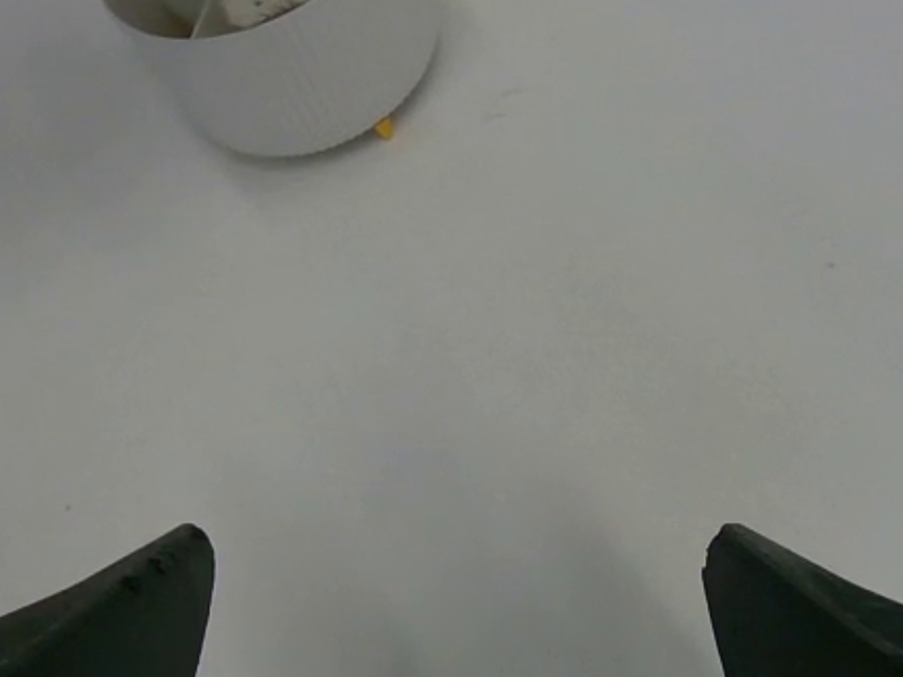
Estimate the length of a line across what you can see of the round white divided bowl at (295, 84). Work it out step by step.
Physical size: about 13.7 cm
Opposite edges: (139, 51), (438, 20)
Size in pixels = sqrt((438 - 139)^2 + (51 - 20)^2) = 301 px
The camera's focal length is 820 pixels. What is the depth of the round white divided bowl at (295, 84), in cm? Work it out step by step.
Depth = focal length * physical size / size in pixels = 820 * 13.7 / 301 = 37.3 cm
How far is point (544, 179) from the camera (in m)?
0.383
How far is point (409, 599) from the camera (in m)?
0.320
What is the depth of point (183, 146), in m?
0.446
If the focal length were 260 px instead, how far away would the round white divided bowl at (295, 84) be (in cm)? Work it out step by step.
Depth = focal length * physical size / size in pixels = 260 * 13.7 / 301 = 11.8 cm
